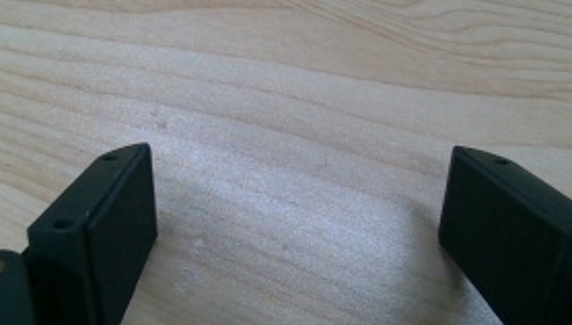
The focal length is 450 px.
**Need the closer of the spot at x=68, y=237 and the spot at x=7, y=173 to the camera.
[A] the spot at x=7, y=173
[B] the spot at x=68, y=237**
[B]

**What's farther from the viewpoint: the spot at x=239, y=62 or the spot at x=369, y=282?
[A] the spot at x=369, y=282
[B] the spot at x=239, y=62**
[B]

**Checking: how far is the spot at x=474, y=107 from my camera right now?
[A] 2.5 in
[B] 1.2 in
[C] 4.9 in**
[C]

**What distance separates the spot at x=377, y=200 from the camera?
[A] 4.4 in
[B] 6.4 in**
[A]

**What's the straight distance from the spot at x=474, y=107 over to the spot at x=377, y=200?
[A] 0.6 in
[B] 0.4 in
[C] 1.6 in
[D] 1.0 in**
[C]

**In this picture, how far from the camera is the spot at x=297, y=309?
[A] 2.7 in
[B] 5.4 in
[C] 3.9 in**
[C]

